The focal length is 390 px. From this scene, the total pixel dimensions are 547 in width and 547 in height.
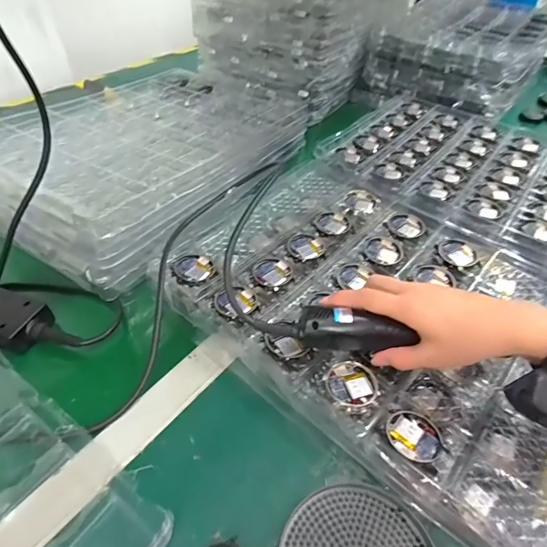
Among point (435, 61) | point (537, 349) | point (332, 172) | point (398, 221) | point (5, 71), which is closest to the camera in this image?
point (537, 349)

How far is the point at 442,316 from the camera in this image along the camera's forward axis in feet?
1.047

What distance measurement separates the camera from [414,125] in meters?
0.693

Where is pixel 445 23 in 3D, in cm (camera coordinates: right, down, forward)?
(38.9, -56.5, 89.2)

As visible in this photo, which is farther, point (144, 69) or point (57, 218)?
point (144, 69)

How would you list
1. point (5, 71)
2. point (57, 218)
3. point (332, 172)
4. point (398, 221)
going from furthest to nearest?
point (5, 71), point (332, 172), point (398, 221), point (57, 218)

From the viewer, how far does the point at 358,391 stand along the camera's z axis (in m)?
0.348

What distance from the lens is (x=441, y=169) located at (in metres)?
0.600

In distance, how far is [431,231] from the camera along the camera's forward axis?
1.637ft

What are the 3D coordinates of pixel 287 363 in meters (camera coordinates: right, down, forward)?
(0.013, 0.084, 0.367)

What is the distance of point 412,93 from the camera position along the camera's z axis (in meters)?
0.822

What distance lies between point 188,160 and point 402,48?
22.20 inches

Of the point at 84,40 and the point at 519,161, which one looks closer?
the point at 519,161

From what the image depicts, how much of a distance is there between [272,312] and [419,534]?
0.734ft

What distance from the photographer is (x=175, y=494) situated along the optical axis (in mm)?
321

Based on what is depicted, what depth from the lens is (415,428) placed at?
1.070ft

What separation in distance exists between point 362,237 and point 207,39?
0.587 meters

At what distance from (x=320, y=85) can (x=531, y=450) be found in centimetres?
66.5

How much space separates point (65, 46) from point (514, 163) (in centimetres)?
147.8

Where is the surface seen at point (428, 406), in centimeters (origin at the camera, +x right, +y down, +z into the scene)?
(14.4, 12.3, 36.5)

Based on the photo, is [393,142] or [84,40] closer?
[393,142]

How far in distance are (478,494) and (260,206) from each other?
0.396 meters

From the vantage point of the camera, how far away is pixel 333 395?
1.125ft
